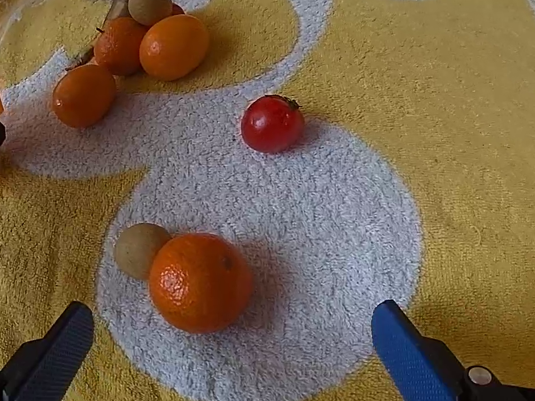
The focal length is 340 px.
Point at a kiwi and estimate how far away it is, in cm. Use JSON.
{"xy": [138, 248], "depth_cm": 14.0}
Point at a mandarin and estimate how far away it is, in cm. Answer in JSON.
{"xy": [201, 283], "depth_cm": 11.7}
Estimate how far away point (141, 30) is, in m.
0.19
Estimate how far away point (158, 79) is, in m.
0.20
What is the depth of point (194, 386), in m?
0.13
